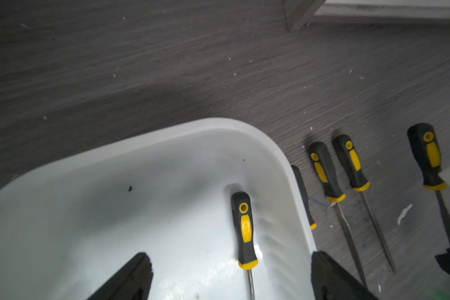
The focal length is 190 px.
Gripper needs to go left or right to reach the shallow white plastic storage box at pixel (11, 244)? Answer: Left
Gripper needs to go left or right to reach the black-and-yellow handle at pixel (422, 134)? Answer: Right
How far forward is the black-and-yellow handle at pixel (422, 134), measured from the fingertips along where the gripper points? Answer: Approx. 2.6 inches
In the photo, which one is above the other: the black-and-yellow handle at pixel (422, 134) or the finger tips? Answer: The black-and-yellow handle at pixel (422, 134)
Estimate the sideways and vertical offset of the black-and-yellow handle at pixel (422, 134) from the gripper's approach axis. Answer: 5.6 inches to the right, then 1.6 inches up
